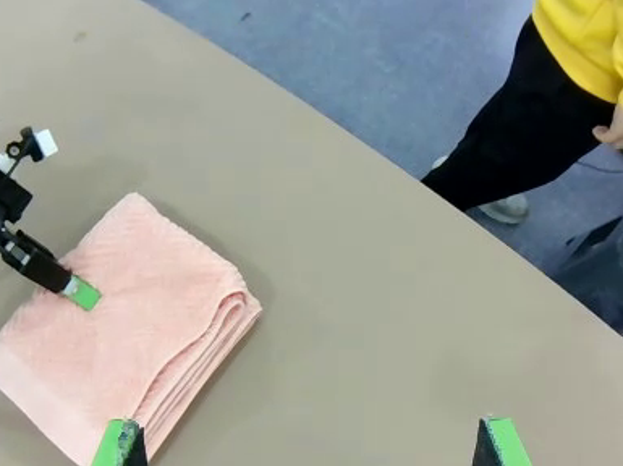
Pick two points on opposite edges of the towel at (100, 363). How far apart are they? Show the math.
Actual size ≈ 25.5 cm
Edges: (45, 432), (198, 241)
Apparent size = sqrt((198 - 45)^2 + (432 - 241)^2) = 245 px
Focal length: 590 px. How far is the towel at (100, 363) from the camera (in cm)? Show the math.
Depth = focal length * actual size / apparent size = 590 * 25.5 / 245 = 61.4 cm
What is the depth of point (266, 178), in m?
0.700
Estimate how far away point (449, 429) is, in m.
0.625
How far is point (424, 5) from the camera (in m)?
1.924
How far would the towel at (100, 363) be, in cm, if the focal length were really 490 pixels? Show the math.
Depth = focal length * actual size / apparent size = 490 * 25.5 / 245 = 51.0 cm
